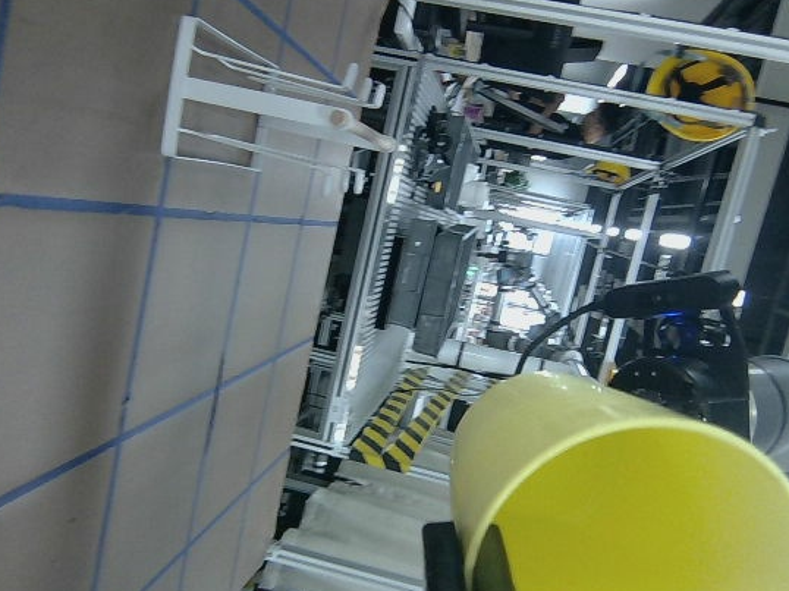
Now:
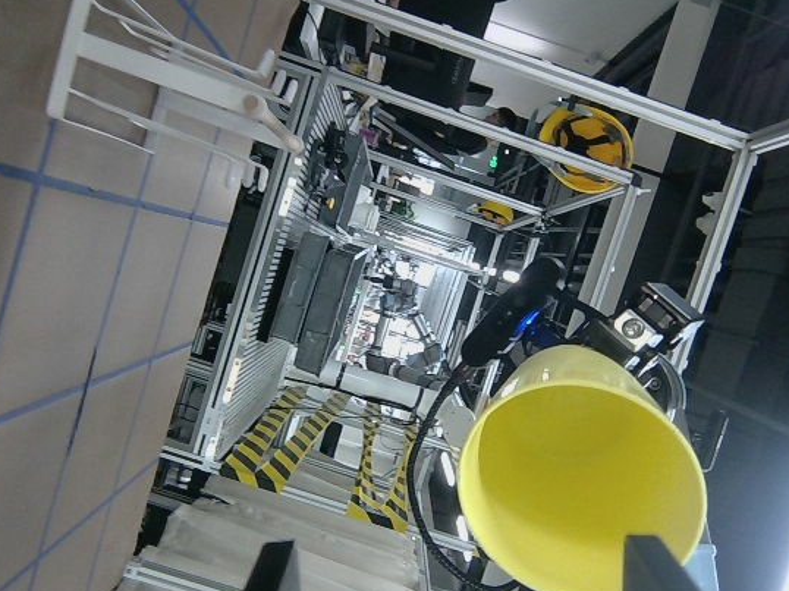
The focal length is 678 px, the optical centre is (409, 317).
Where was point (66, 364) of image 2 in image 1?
[198, 372]
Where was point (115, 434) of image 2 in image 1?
[247, 430]
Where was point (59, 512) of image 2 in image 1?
[204, 504]
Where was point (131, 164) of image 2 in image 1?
[241, 185]
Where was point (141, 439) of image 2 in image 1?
[271, 432]
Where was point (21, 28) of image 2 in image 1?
[131, 82]
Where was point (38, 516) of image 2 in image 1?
[186, 509]
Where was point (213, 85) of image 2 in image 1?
[305, 108]
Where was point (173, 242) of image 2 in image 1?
[286, 249]
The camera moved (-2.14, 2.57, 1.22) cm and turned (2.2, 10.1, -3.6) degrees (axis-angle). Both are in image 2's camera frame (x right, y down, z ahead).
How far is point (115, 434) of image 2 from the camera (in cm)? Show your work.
Match in image 1: (247, 430)
Lens distortion: small
Without the rotation = (247, 430) rotated by (-2.2, -10.1, 3.6) degrees = (104, 450)
Parallax in y = 450 − 434 = 16 px
Pixels from centre = 450 − 317 = 133 px
Depth = (focal length × move down − pixels from centre × move ahead) ÷ parallax = (678 × 2.57 − 133 × 1.22) ÷ 16 = (1742.46 − 162.26) ÷ 16 = 1580.2 ÷ 16 = 98.8 cm
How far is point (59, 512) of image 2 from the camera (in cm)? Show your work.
Match in image 1: (204, 504)
Lens distortion: small
Without the rotation = (204, 504) rotated by (-2.2, -10.1, 3.6) degrees = (48, 529)
Parallax in y = 529 − 512 = 17 px
Pixels from centre = 529 − 317 = 212 px
Depth = (focal length × move down − pixels from centre × move ahead) ÷ parallax = (678 × 2.57 − 212 × 1.22) ÷ 17 = (1742.46 − 258.64) ÷ 17 = 1483.82 ÷ 17 = 87.3 cm
